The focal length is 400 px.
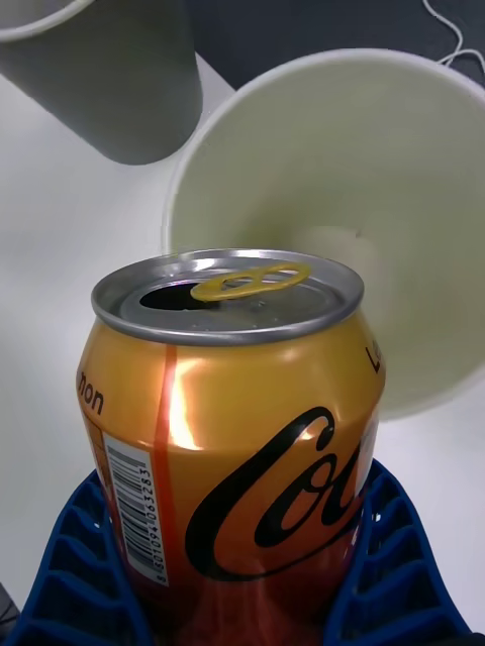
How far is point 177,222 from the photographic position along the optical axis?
0.237m

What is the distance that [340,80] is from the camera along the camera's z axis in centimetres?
23.5

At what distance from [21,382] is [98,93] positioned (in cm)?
34.2

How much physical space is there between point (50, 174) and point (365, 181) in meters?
0.409

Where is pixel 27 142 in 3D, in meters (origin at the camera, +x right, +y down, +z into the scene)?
(-0.283, -0.247, 0.527)

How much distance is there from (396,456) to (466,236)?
24.4 centimetres

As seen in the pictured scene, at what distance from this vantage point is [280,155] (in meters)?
0.293

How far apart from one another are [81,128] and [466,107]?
36.0 centimetres

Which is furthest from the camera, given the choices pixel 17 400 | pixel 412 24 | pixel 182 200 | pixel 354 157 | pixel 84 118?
pixel 412 24

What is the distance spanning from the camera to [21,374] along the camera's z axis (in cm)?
48.9

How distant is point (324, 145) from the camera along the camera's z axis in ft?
0.954

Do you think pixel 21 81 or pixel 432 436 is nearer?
pixel 21 81

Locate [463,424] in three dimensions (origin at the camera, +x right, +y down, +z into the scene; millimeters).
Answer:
(240, 105, 420)

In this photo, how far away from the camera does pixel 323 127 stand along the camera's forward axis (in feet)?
0.896

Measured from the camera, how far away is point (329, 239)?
1.344 ft

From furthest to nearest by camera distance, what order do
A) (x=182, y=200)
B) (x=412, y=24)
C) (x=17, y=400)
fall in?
(x=412, y=24) → (x=17, y=400) → (x=182, y=200)

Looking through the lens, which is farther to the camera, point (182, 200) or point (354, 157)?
point (354, 157)

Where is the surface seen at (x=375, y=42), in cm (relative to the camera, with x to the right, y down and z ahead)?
(37.7, -78.2, 108.0)

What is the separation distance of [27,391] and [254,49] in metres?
1.104

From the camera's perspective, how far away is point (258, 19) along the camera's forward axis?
3.656 ft

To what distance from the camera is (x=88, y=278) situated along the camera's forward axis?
0.493 m

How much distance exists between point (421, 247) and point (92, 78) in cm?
30.6

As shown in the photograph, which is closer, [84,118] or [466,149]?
[466,149]
